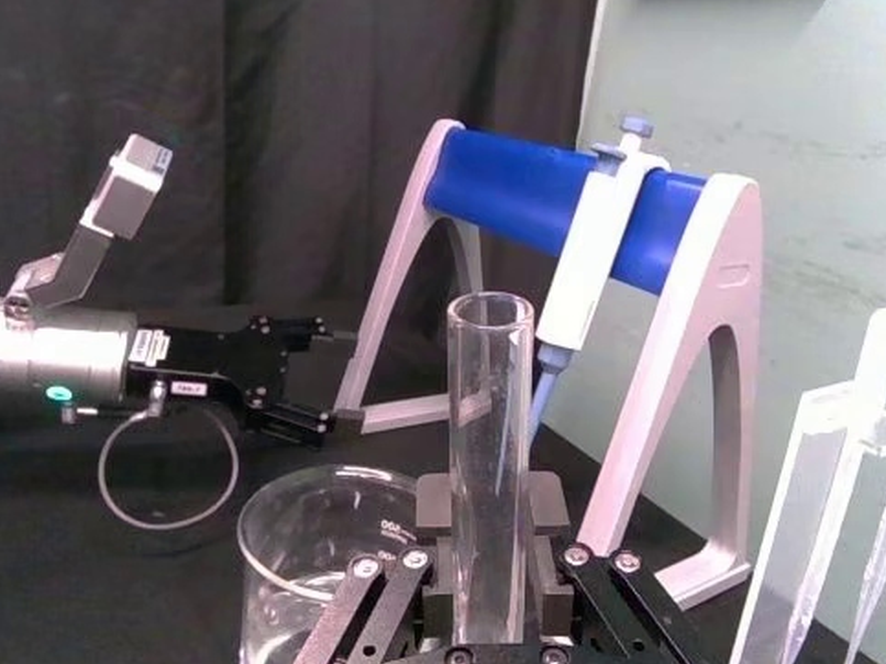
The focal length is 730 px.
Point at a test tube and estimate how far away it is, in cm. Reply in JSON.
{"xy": [479, 448], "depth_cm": 13.7}
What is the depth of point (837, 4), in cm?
71.7
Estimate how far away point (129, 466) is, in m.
0.533
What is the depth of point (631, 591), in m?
0.128
